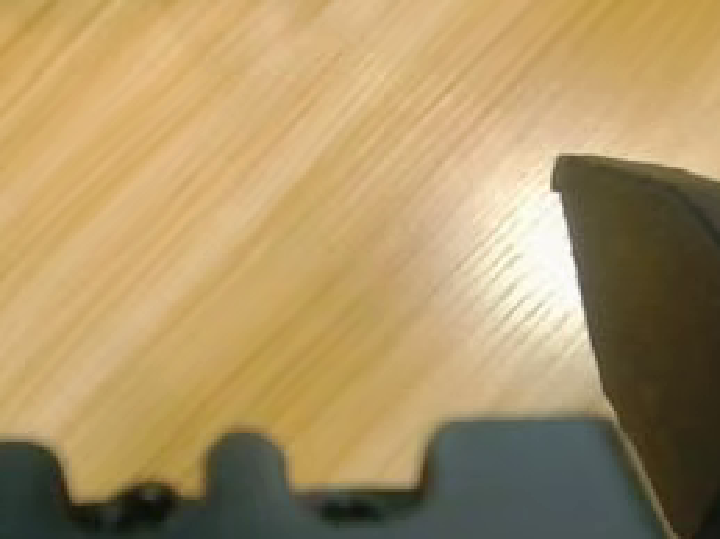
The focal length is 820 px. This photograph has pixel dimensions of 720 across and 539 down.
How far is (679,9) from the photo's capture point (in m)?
0.31

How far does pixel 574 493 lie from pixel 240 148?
23.7 cm

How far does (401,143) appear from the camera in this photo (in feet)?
0.94

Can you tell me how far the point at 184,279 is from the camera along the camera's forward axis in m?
0.27

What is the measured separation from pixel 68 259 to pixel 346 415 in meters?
0.11

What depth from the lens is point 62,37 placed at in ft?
0.92

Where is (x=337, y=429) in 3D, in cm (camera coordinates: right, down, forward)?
(-0.7, 5.2, 26.9)

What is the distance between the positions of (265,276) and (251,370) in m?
0.03

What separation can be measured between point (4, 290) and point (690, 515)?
0.23 metres

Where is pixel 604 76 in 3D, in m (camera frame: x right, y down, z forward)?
(0.082, -0.066, 0.299)

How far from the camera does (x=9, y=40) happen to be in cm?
27.9

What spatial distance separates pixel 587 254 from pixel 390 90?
18.2cm

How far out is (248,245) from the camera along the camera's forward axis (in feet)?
0.91

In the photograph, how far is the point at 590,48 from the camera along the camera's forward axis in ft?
0.98

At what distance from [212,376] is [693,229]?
195 mm

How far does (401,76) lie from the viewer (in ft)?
0.96

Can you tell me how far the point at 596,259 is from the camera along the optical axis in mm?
118

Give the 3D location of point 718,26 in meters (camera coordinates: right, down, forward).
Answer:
(0.121, -0.084, 0.306)
